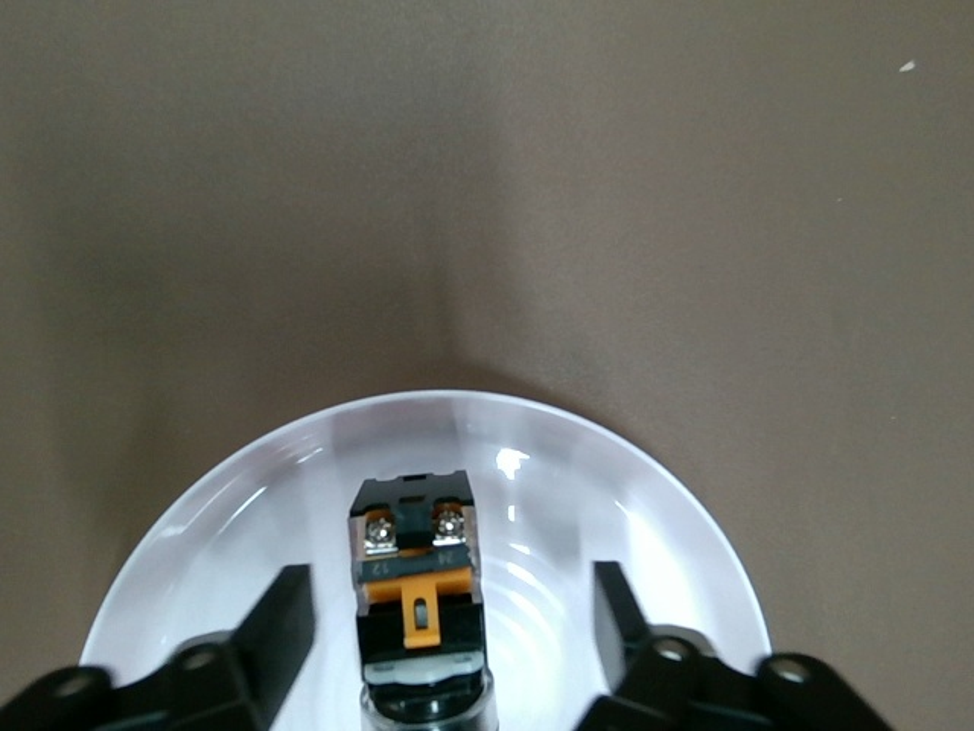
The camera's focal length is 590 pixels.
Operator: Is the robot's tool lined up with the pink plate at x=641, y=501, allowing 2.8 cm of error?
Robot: nope
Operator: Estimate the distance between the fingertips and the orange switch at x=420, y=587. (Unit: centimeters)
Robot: 3 cm
